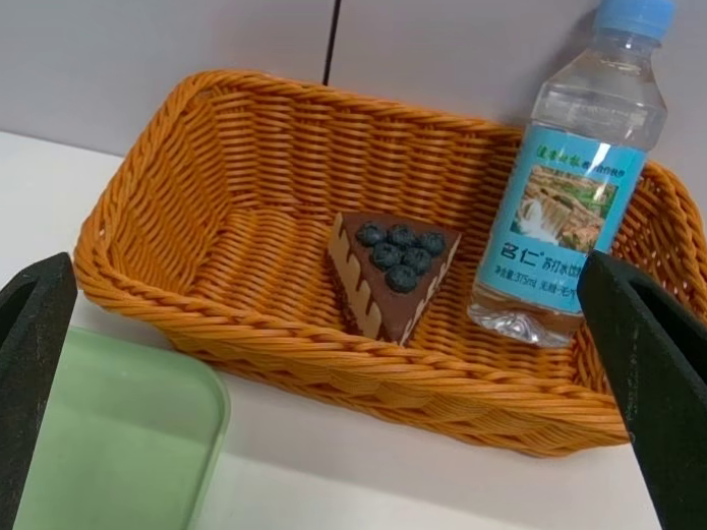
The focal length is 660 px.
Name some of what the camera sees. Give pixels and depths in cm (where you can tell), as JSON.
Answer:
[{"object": "chocolate cake slice", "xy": [389, 273], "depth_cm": 34.1}, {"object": "water bottle", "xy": [569, 172]}]

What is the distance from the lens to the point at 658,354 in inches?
4.22

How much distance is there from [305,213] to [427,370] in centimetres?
19.7

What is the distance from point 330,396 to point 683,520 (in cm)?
25.0

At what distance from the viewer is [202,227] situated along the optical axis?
1.302ft

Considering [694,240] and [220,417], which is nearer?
[220,417]

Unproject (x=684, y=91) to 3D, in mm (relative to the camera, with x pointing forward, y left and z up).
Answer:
(380, -173, 91)

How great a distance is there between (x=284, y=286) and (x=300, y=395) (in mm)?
70

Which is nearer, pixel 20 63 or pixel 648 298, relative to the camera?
pixel 648 298

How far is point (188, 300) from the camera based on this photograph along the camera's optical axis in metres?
0.27

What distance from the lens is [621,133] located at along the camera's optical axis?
12.79 inches

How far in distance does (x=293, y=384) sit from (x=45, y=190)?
0.755 ft

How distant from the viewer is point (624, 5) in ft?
1.10

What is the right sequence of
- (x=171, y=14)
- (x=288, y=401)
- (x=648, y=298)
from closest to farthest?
(x=648, y=298) → (x=288, y=401) → (x=171, y=14)

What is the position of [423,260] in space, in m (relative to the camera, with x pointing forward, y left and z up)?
(0.349, -0.035, 0.001)

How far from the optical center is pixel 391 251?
1.145ft

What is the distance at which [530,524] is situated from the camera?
323 millimetres

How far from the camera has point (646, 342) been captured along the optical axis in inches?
4.38
